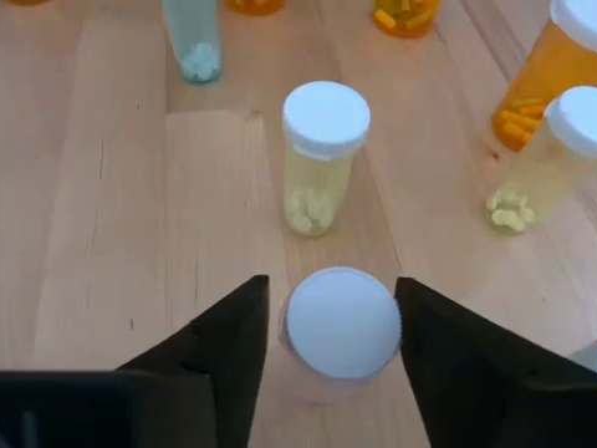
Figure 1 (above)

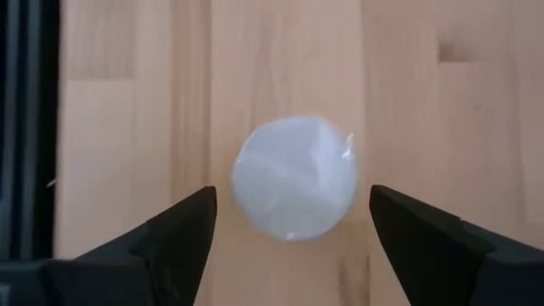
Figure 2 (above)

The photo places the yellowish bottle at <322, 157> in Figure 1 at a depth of 12.2cm.
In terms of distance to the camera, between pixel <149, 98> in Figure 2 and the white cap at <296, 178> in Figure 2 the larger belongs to pixel <149, 98> in Figure 2.
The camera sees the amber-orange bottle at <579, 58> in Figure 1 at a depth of 15.7cm.
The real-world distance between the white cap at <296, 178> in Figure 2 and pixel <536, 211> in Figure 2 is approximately 16.6cm.
